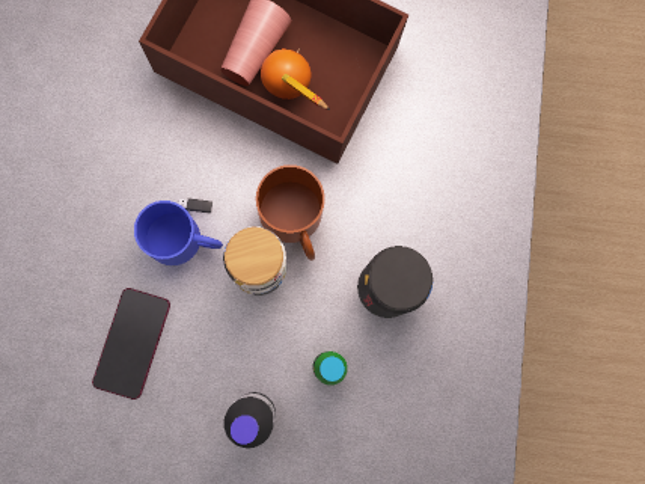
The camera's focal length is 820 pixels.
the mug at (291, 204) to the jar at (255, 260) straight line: 178 mm.
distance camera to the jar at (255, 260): 1016 mm.
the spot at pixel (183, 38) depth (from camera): 1199 mm.
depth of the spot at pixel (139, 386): 1126 mm.
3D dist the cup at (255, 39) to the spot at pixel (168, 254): 324 mm.
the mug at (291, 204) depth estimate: 1171 mm.
